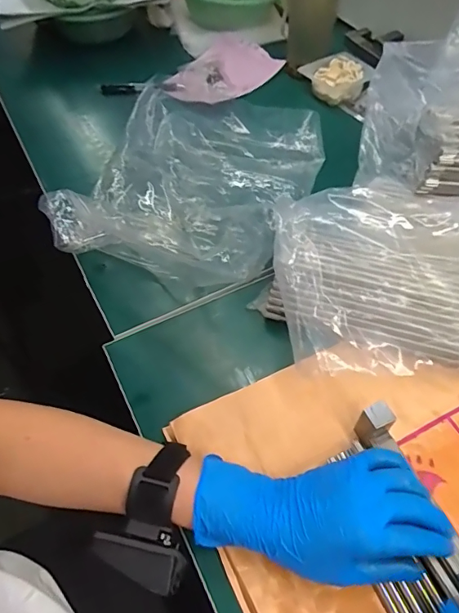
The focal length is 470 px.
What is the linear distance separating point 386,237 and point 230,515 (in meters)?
0.266

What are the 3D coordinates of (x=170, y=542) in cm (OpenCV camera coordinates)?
(-4.4, 17.6, 34.9)

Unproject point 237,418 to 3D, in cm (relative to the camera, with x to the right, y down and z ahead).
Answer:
(0.7, 9.8, 41.1)

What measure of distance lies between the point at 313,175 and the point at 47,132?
1.414ft

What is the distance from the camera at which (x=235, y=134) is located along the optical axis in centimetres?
67.6

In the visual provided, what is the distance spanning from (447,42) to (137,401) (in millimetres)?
531

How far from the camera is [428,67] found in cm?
55.5

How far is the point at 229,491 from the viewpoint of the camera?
35.4cm

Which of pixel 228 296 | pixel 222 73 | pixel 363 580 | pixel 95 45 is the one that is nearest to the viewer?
pixel 363 580

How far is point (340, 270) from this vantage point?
435mm

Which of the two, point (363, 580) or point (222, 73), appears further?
point (222, 73)

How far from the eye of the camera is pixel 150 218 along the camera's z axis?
56.8 cm

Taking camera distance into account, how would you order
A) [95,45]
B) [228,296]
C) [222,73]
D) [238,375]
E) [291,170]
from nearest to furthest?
[238,375] < [228,296] < [291,170] < [222,73] < [95,45]

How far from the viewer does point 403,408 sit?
1.374ft

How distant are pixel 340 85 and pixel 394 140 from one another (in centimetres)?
22.8

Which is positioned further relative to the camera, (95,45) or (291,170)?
(95,45)

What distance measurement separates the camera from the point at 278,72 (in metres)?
0.759

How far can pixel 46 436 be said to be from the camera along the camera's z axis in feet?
1.151

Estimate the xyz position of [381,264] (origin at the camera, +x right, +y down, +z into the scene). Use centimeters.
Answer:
(13.9, -3.8, 42.8)

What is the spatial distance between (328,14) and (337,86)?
4.25 inches

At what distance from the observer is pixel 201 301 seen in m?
0.503

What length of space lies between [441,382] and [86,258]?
394 millimetres

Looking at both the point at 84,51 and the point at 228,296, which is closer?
the point at 228,296
